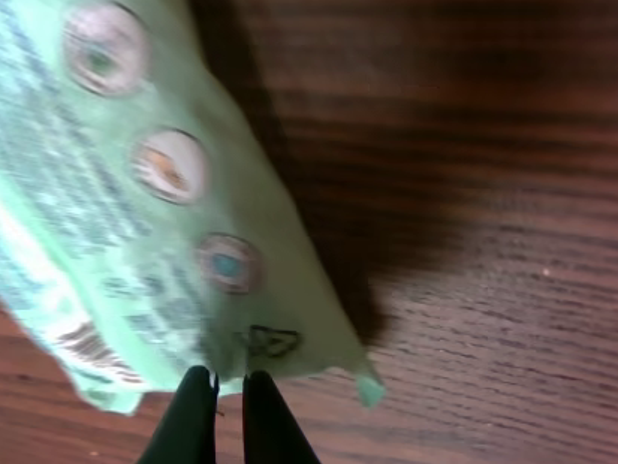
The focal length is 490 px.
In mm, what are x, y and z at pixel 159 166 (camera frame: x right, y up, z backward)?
(-24, 10, -75)

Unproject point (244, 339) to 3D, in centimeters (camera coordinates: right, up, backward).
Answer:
(-1.3, -2.1, -9.4)

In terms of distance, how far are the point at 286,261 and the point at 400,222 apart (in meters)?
0.023

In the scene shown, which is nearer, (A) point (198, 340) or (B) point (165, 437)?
(B) point (165, 437)

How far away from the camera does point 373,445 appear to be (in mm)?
127

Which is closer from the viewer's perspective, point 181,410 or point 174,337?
point 181,410

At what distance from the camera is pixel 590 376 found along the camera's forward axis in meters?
0.101

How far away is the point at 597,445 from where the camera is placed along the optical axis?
10.9 centimetres

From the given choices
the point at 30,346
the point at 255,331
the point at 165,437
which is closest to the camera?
the point at 165,437

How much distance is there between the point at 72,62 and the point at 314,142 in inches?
1.70

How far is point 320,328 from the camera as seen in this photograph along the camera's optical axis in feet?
0.306

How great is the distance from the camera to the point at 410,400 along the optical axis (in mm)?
116

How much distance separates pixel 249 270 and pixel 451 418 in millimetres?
62

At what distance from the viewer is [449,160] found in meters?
0.086

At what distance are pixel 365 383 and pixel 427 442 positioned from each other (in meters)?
0.025

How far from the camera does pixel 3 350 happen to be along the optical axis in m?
0.153

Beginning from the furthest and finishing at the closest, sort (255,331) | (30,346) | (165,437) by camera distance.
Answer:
(30,346)
(255,331)
(165,437)

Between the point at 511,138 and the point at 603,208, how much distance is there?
0.062 feet

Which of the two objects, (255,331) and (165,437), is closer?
(165,437)

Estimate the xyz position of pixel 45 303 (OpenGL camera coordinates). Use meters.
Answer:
(-0.055, -0.015, -0.095)

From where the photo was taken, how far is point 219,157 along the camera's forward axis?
0.250ft

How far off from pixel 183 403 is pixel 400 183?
53mm

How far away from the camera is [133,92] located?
0.069 metres
